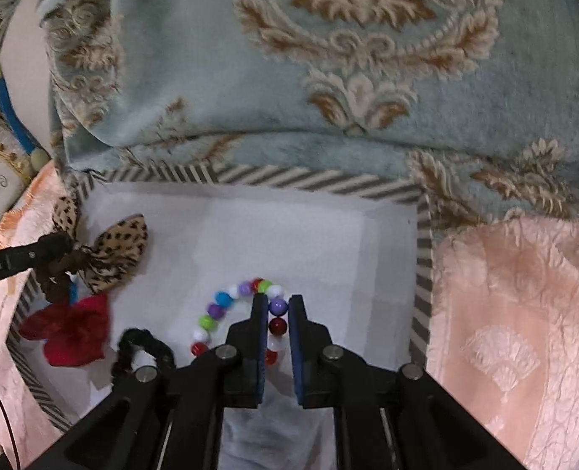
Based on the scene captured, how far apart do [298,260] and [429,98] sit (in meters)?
0.148

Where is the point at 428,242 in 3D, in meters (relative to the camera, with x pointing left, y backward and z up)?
(-0.075, -0.125, -0.004)

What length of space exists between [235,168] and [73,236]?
171mm

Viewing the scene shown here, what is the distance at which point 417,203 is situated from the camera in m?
0.150

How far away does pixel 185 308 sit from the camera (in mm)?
157

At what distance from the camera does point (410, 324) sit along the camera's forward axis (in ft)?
0.386

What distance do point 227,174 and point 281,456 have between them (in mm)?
187

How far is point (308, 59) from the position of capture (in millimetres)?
154

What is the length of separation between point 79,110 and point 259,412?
14.55 inches

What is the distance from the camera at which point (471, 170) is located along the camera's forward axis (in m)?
0.147

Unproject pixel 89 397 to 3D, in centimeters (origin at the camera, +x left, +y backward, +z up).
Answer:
(15.2, -12.4, -12.7)

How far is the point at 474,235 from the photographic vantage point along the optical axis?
144 millimetres

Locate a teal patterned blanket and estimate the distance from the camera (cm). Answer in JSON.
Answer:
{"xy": [327, 74], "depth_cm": 15.7}

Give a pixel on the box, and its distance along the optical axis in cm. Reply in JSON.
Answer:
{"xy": [310, 183], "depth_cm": 16.8}

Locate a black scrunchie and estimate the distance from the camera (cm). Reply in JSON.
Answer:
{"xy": [142, 345], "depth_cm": 13.8}

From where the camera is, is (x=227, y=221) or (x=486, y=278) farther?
(x=227, y=221)

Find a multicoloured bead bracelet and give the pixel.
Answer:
[218,309]

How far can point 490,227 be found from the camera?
0.132 metres

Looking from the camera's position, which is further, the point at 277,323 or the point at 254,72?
the point at 254,72

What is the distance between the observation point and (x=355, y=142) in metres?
0.181

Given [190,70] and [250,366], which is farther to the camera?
[190,70]
